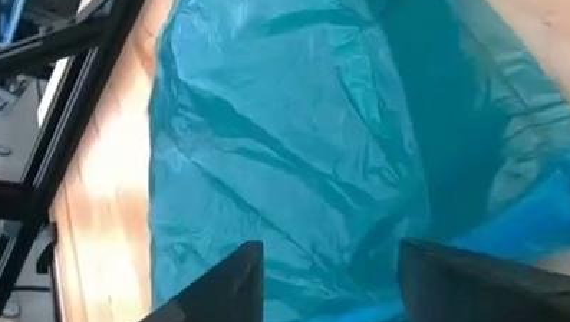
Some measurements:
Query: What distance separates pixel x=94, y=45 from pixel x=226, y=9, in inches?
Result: 11.3
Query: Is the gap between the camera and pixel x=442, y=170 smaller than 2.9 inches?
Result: No.
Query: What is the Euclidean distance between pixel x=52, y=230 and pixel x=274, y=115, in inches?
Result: 16.0
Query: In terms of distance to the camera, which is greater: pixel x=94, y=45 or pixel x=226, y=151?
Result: pixel x=94, y=45
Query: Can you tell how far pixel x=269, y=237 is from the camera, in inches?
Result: 7.3
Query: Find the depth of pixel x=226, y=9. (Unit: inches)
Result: 7.4
